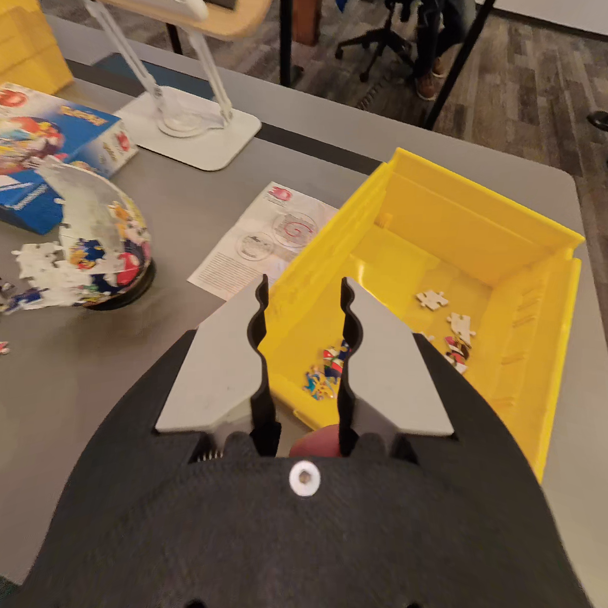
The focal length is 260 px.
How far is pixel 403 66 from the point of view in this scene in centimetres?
211.5

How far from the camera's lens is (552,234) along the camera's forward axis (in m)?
0.265

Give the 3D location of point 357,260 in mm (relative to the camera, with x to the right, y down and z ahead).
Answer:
(72, -59, 343)

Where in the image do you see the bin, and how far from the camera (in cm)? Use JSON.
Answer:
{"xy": [460, 250], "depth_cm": 33.2}

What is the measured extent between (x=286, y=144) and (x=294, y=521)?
513 mm

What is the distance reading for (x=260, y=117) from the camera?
47.6 cm

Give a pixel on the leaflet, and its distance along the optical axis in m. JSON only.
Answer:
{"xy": [266, 240], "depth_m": 0.349}

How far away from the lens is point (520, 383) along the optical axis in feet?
0.685

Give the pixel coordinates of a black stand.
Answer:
(131, 293)

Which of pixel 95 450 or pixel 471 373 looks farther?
pixel 471 373

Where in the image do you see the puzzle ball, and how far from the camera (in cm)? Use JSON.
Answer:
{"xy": [98, 250], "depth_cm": 29.7}

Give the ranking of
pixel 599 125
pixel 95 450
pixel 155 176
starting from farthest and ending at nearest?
1. pixel 599 125
2. pixel 155 176
3. pixel 95 450

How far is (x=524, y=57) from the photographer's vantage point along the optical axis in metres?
2.468

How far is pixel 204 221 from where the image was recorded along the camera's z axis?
356 mm

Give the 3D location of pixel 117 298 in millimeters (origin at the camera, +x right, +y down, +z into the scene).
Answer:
(-209, -6, 287)

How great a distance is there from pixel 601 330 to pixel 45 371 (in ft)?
2.124

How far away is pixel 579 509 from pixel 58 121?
74.8cm

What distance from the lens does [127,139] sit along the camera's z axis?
380 millimetres

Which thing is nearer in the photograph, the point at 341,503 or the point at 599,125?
the point at 341,503

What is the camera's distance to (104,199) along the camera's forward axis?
0.916 feet

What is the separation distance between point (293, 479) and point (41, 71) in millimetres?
712
